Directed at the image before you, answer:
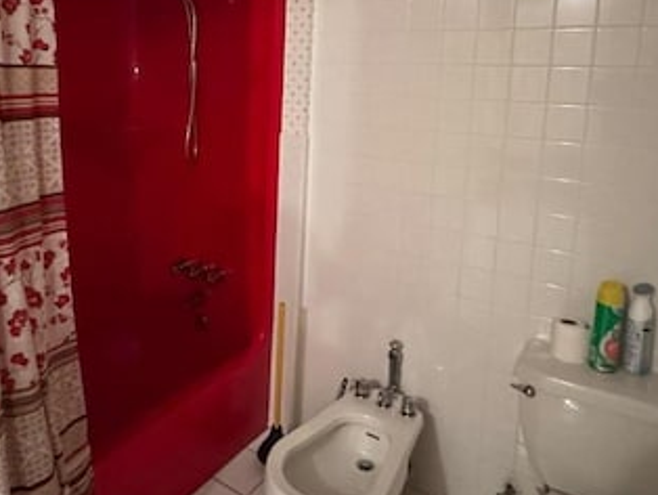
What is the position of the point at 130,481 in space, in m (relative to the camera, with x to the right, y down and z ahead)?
(-0.57, 0.63, 1.57)

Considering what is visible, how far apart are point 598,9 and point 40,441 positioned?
1.63 metres

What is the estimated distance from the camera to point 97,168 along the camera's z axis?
166cm

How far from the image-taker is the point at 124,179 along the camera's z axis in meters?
1.76

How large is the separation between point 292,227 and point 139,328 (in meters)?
0.67

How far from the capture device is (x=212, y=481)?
6.26 ft

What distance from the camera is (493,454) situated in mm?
1771

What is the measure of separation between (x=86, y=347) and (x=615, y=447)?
151cm

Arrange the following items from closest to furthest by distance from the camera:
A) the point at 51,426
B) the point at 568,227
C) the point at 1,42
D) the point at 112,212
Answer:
the point at 1,42
the point at 51,426
the point at 568,227
the point at 112,212

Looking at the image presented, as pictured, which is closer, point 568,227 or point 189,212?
point 568,227

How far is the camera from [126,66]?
166 cm

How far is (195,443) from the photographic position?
179 centimetres

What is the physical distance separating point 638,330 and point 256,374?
1.19m

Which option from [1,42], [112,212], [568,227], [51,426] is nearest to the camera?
[1,42]

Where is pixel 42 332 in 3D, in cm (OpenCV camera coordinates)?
(-64, 18, 116)

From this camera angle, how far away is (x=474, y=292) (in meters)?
1.64

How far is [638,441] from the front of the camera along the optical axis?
136 centimetres

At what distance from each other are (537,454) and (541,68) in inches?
38.4

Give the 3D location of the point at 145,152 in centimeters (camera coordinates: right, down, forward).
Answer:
(-66, -35, 179)

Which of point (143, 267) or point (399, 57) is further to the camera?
point (143, 267)

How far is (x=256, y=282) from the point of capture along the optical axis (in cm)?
196

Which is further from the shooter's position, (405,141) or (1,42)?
(405,141)

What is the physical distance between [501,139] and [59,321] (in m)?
1.22
